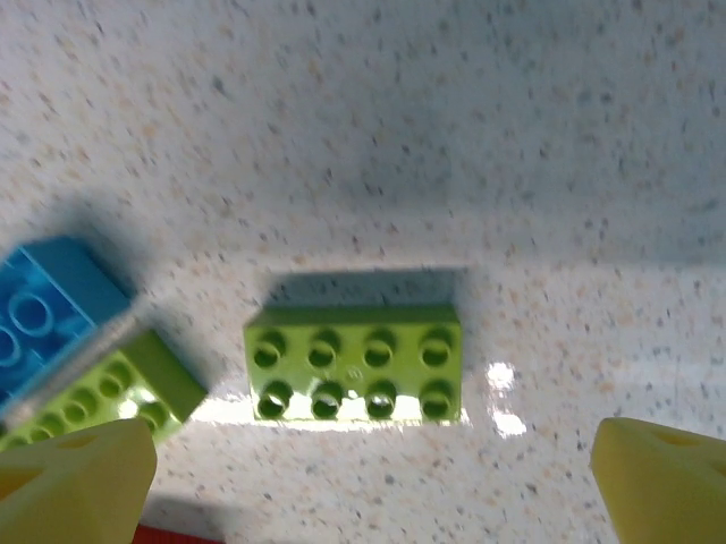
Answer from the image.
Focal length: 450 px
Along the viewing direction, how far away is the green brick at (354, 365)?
13.0 cm
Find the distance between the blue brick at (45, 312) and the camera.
13.4 cm
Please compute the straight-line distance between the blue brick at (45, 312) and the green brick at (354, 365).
9.5 cm
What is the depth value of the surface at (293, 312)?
14.1 cm
